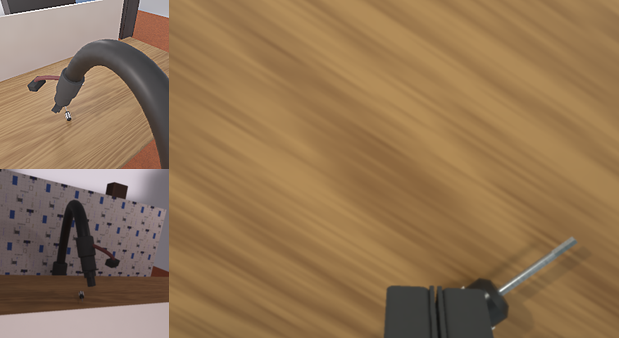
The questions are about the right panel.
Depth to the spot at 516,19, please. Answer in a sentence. From the lens, the spot at 516,19 is about 0.142 m away.
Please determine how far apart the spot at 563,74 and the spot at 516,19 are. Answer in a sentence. In the real scene, the spot at 563,74 and the spot at 516,19 are separated by 0.029 m, point to point.
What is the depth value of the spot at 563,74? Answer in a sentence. The spot at 563,74 appears at a camera distance of 0.146 m.
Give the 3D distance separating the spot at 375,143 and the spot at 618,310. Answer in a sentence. The spot at 375,143 and the spot at 618,310 sit about 0.128 m from each other.
